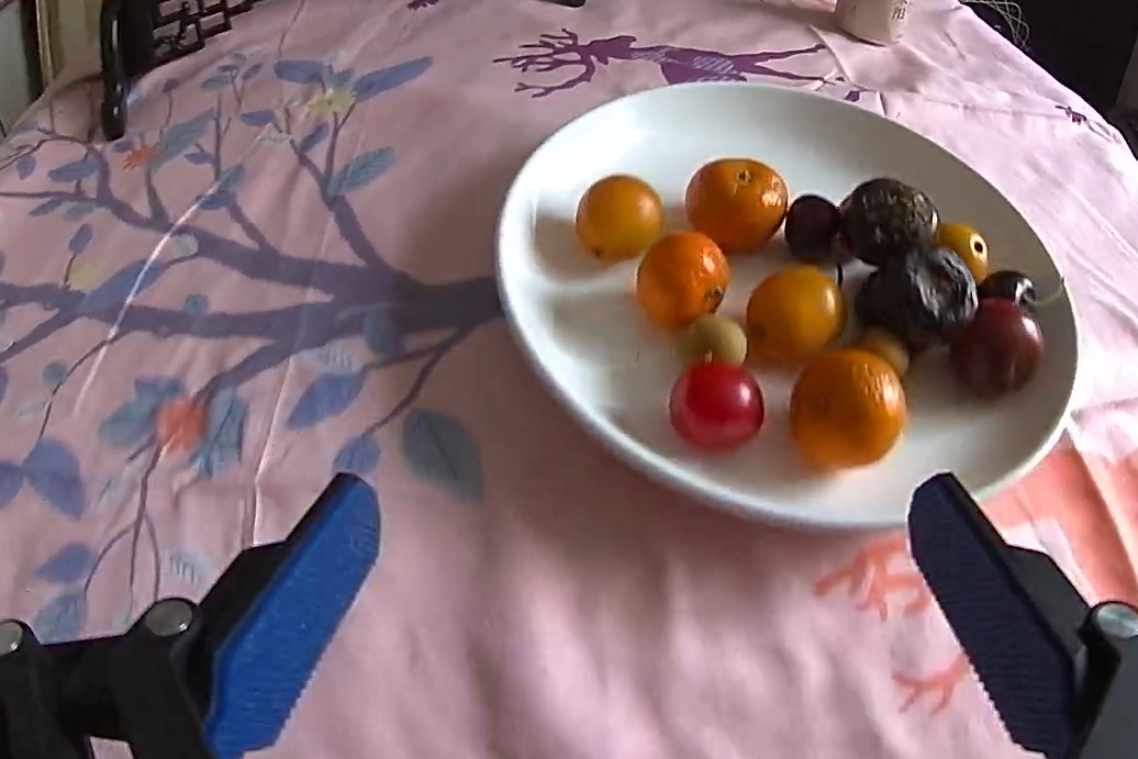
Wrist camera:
The span of the small red tomato at <717, 401> from edge to edge is 31 millimeters.
Of the white plate at <583, 331> and the small red tomato at <717, 401>, the one with the larger depth is the white plate.
The dark wrinkled fruit at <918, 297> sits 240 millimeters from the camera.
Between the dark wrinkled fruit at <918, 297> and the white plate at <583, 331>, the distance is 129 millimeters.
